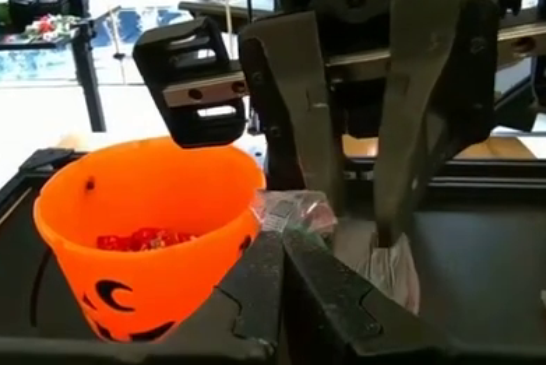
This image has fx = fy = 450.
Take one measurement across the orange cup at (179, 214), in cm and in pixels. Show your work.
Actual size ≈ 16.6 cm
Edges: (65, 277), (260, 170)
Size in pixels = √((260 - 65)² + (277 - 170)²) = 222 px
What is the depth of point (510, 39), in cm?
14.7
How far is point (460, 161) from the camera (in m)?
0.59
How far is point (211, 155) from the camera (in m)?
0.41
